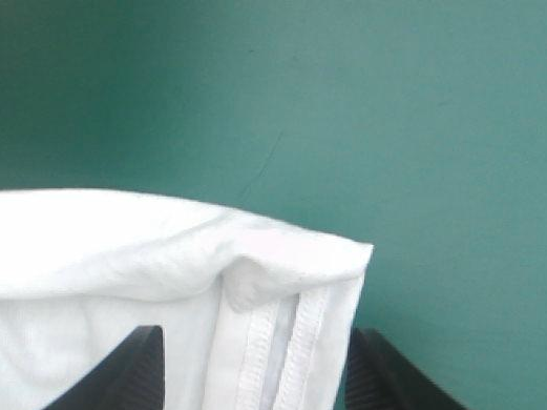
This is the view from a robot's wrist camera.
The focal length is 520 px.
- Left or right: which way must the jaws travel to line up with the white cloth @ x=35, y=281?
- left
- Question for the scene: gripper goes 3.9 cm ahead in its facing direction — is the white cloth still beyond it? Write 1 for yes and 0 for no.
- 1
